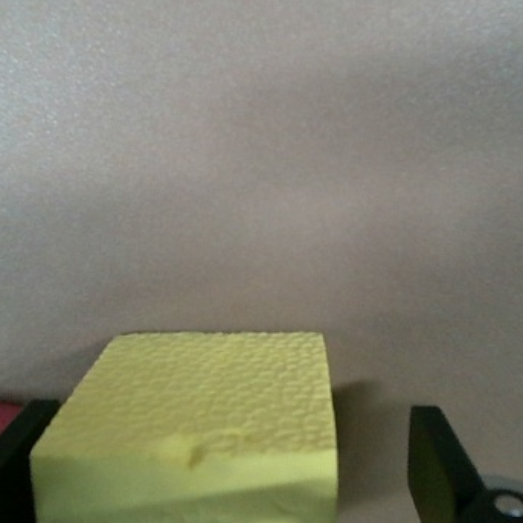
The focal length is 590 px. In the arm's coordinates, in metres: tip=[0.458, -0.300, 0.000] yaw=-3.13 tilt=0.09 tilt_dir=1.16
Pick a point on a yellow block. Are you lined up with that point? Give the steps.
Yellow block: pixel (194, 452)
Where the gripper would land: (238, 421)
Offset right in the picture: about -0.003 m
Offset up in the picture: about 0.024 m, ignoring height (the point only appears below the landing spot because of the viewpoint)
Picture right, in the arm's axes = (cos(yaw), sin(yaw)) = (cos(-3.13), sin(-3.13)) = (-1.000, -0.012)
Picture up, in the arm's axes = (-sin(yaw), cos(yaw)) = (0.012, -1.000)
Move = offset right * picture right + offset up * picture up = -0.003 * (-1.000, -0.012) + 0.024 * (0.012, -1.000) = (0.003, -0.024) m
Target = tip + move = (0.458, -0.300) + (0.003, -0.024) = (0.461, -0.324) m
Length of the move = sqrt(0.003^2 + (-0.024)^2) = 0.024 m
Lined up (within 0.02 m)? 0.024 >= 0.02, so no
